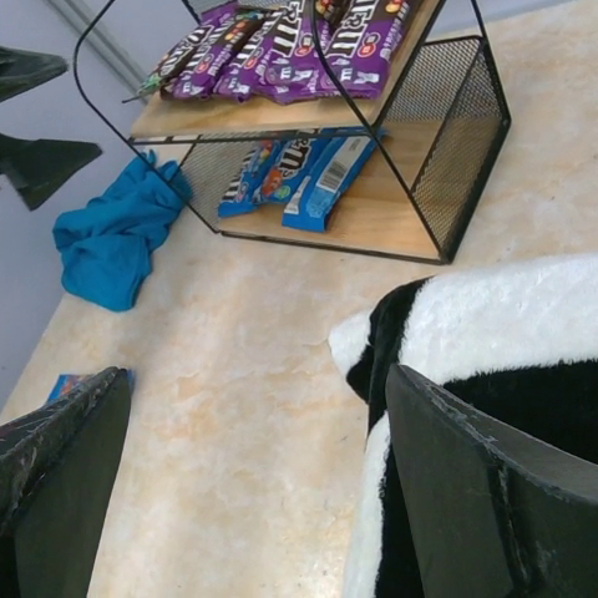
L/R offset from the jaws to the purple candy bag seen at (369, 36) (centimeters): 6.9 to the right
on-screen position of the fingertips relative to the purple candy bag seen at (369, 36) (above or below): below
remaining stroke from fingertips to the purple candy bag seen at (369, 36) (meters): 0.281
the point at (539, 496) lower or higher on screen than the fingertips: lower
